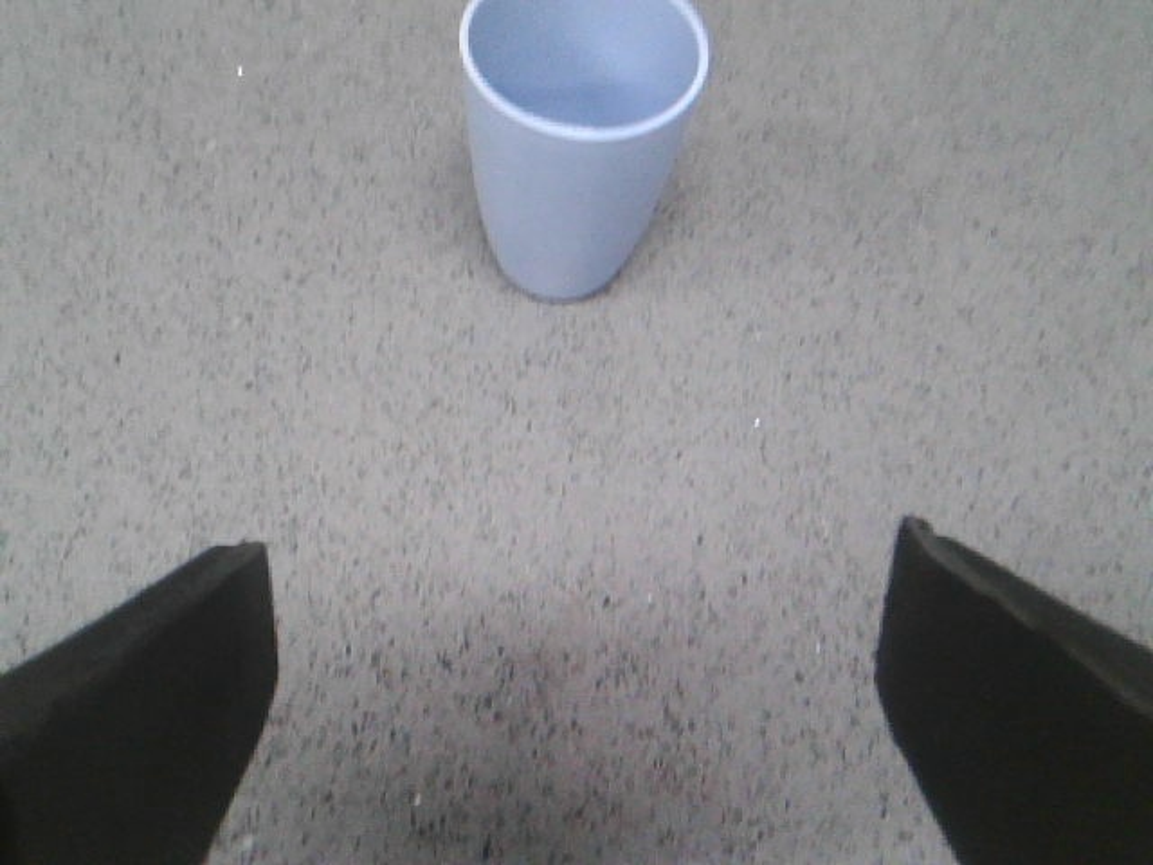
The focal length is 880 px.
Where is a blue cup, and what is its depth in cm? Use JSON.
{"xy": [582, 89], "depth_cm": 33.1}
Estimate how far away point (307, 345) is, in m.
0.34
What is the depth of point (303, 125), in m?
0.39
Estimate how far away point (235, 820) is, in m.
0.26
